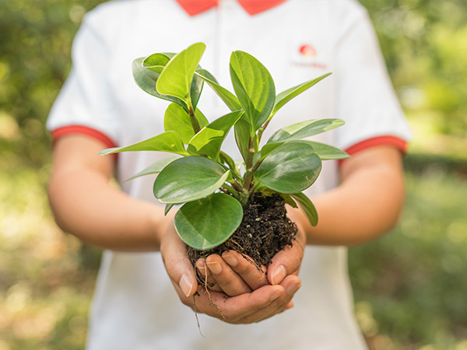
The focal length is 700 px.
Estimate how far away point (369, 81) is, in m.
1.09
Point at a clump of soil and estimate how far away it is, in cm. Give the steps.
Position in the image: (258, 232)
Edges: (193, 264), (286, 215)
Apparent span = sqrt((286 - 193)^2 + (264 - 215)^2) = 105 px
True span ≈ 11.7 cm
Depth = focal length * true span / apparent span = 700 * 11.7 / 105 = 78.0 cm
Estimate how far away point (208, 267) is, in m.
0.74
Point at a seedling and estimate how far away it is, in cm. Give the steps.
Position in the image: (205, 138)
Edges: (135, 61), (314, 222)
Apparent span = sqrt((314 - 135)^2 + (222 - 61)^2) = 241 px
True span ≈ 25.6 cm
Depth = focal length * true span / apparent span = 700 * 25.6 / 241 = 74.4 cm
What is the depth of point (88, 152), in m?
1.06
